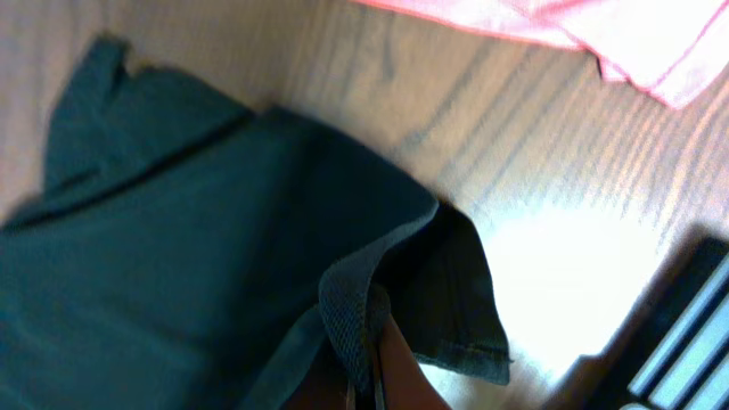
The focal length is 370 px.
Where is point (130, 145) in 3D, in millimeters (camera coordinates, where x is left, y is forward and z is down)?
(158, 251, -40)

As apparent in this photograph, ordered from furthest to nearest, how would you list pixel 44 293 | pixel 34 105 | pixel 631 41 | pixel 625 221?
pixel 44 293, pixel 34 105, pixel 625 221, pixel 631 41

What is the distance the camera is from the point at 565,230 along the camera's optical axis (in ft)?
0.738

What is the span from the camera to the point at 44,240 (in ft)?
0.886

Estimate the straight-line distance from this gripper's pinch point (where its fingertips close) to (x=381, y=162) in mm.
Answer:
151

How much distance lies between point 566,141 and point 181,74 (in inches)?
9.62

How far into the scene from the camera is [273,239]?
0.249m

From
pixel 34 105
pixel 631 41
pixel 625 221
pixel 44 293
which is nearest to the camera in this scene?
pixel 631 41

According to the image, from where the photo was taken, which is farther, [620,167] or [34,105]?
[34,105]

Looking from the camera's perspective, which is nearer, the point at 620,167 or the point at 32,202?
the point at 620,167

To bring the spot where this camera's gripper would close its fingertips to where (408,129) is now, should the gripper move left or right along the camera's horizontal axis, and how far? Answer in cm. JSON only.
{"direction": "right", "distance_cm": 2.9}

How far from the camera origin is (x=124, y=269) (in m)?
0.266

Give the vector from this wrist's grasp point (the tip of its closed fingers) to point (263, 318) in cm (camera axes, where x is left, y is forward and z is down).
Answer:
(6.8, 16.4, 4.6)

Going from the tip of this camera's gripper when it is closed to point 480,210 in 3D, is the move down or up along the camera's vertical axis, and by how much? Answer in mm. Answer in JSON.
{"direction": "up", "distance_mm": 31}

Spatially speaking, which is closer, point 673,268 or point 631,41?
point 631,41

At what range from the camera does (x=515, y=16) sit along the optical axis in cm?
20.8

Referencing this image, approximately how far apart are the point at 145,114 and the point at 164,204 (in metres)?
0.062

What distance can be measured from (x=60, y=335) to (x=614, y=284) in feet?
1.292

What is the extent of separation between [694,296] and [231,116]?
29.4 cm

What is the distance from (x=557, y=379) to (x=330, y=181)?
19.6cm

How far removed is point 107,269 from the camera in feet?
0.877

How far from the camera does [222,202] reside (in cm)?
24.9

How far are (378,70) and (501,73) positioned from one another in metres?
0.073

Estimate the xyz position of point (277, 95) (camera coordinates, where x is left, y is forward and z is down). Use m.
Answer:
(0.053, 0.234, -0.069)

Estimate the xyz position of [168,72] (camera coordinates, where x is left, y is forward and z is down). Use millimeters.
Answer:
(127, 240, -86)

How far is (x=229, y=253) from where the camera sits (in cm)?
25.4

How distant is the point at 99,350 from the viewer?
0.913 ft
